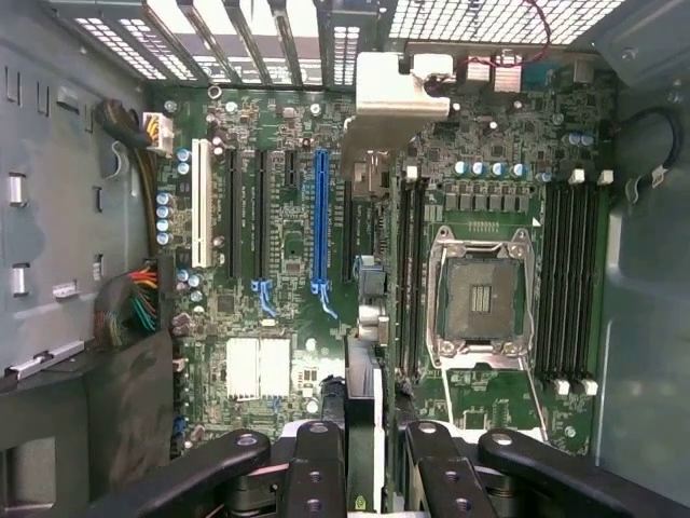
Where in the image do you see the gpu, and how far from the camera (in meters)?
[366,390], 0.133 meters

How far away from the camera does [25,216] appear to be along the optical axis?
0.601ft

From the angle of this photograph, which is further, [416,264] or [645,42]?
[416,264]

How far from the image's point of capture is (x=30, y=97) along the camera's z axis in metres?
0.185

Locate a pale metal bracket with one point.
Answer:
[401,91]

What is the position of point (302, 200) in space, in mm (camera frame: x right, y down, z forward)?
(-29, -45, 298)

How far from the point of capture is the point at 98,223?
240mm

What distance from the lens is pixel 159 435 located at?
265 mm

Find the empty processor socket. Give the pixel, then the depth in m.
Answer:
(480, 292), 0.305 m

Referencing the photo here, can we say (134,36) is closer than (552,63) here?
Yes

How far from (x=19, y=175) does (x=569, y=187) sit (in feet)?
1.055

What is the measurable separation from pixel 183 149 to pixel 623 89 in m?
0.305

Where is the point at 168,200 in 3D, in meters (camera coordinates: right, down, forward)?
(-0.121, -0.044, 0.291)

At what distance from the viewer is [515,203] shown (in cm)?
29.8

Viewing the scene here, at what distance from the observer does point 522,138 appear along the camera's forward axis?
0.976 ft

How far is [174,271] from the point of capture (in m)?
0.294

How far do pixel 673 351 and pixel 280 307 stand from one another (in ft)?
0.805

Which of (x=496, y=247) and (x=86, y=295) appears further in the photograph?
(x=496, y=247)

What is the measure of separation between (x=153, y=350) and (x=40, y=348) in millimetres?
68

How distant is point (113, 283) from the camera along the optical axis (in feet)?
0.798
